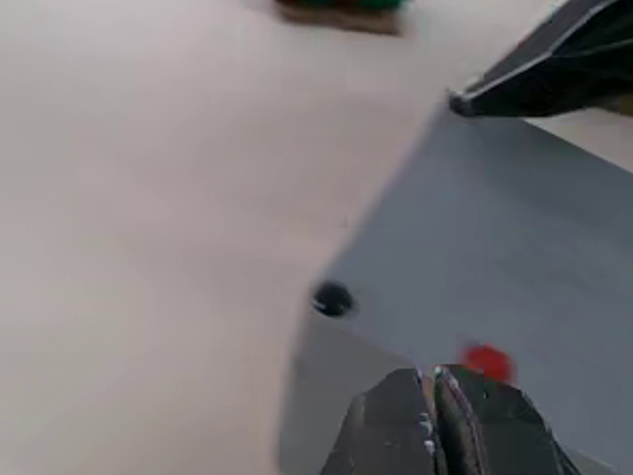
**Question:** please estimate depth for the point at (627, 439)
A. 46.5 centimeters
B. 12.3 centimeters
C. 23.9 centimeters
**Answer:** B

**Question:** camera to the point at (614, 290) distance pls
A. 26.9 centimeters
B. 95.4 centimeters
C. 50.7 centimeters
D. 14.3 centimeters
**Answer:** D

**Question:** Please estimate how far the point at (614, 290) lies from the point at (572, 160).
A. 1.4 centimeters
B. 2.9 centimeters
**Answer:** B

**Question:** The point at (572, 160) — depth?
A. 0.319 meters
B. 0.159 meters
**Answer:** B

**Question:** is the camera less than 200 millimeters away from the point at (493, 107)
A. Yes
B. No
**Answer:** A

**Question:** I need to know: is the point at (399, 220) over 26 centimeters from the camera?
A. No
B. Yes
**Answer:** A

